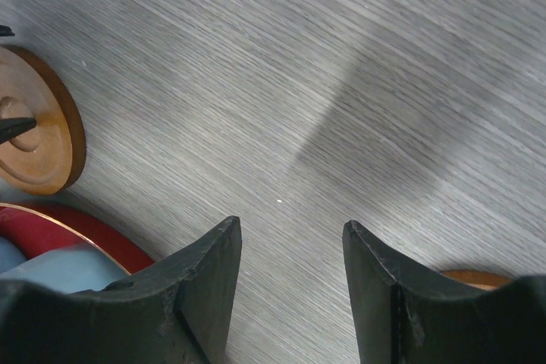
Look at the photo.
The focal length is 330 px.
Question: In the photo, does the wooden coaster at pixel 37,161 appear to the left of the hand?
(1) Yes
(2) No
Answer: 1

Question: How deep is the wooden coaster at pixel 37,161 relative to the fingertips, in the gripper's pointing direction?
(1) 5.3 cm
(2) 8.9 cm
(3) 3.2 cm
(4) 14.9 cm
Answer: 2

